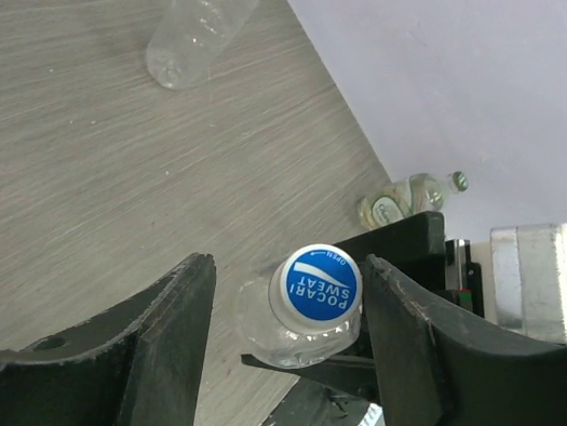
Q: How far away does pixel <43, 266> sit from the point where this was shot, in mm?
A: Approx. 382 millimeters.
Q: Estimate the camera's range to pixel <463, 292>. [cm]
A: Approx. 19.8 centimeters.
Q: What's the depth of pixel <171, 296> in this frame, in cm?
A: Approx. 10.3 centimeters.
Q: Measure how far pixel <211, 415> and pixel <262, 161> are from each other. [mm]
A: Approx. 314 millimeters.
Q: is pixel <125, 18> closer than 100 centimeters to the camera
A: Yes.
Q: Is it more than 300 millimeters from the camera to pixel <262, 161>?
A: Yes.
